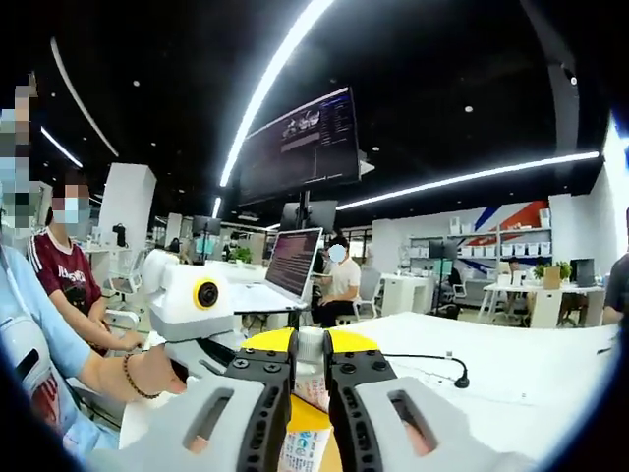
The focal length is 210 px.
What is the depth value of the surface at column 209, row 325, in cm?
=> 14.9
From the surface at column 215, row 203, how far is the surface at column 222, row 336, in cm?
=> 558.7
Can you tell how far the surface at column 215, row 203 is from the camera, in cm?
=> 507.0
